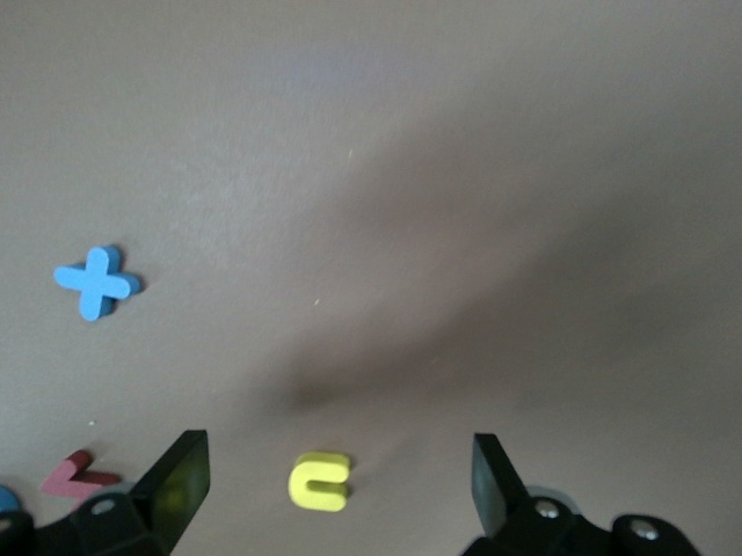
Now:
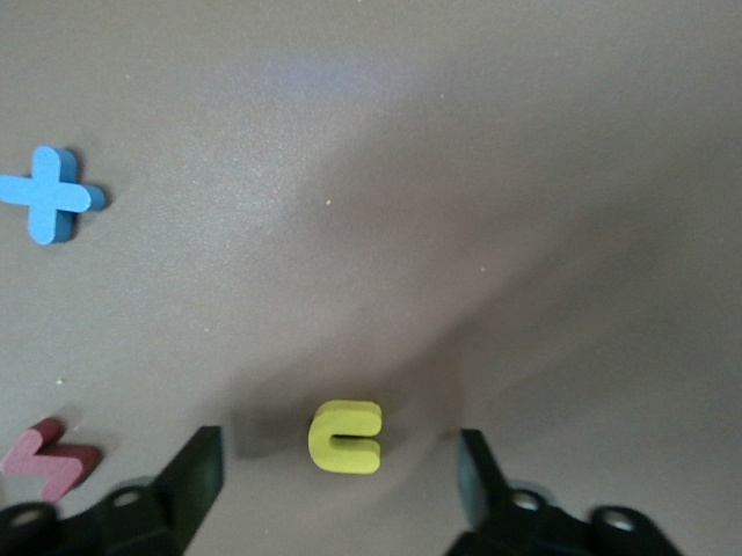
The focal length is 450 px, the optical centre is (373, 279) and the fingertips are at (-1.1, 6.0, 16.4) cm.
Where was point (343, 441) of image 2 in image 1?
[316, 485]
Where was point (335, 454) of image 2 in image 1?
[310, 495]
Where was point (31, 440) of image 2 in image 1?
[67, 469]
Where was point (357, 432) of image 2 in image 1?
[328, 479]
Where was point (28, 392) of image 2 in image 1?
[66, 431]
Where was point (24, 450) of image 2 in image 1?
[60, 476]
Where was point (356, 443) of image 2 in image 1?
[327, 487]
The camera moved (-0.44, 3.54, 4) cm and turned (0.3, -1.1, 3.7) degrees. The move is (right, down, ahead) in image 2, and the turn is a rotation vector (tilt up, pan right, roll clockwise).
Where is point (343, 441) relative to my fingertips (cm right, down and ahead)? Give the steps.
Match in image 1: (316, 485)
Lens distortion: small
With the camera's turn undone = (316, 485) rotated by (-0.3, 1.1, -3.7) degrees = (338, 490)
Parallax in y = 490 - 441 = 49 px
Pixels from centre = 490 - 279 = 211 px
Depth = (focal length * move down - pixels from centre * move ahead) / parallax = (450 * 3.54 - 211 * 4) / 49 = (1593 - 844) / 49 = 749 / 49 = 15.3 cm
Right of the camera = (x - centre x) * depth / focal length = (343 - 373) * 15.3 / 450 = -1.0 cm
Down from the camera = (y - centre y) * depth / focal length = (441 - 279) * 15.3 / 450 = 5.5 cm
Offset = (right, down, depth) - fingertips = (-1.0, 5.5, 15.3) - (-1.1, 6.0, 16.4) = (0.1, -0.5, -1.1) cm
Between the fingers? yes
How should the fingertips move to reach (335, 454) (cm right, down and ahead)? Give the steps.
Match in image 1: (310, 495)
Lens distortion: small
With the camera's turn undone = (310, 495) rotated by (-0.3, 1.1, -3.7) degrees = (333, 501)
Parallax in y = 501 - 454 = 47 px
Pixels from centre = 501 - 279 = 222 px
Depth = (focal length * move down - pixels from centre * move ahead) / parallax = (450 * 3.54 - 222 * 4) / 47 = (1593 - 888) / 47 = 705 / 47 = 15.0 cm
Right of the camera = (x - centre x) * depth / focal length = (335 - 373) * 15.0 / 450 = -1.3 cm
Down from the camera = (y - centre y) * depth / focal length = (454 - 279) * 15.0 / 450 = 5.8 cm
Offset = (right, down, depth) - fingertips = (-1.3, 5.8, 15.0) - (-1.1, 6.0, 16.4) = (-0.2, -0.2, -1.4) cm
Between the fingers? yes
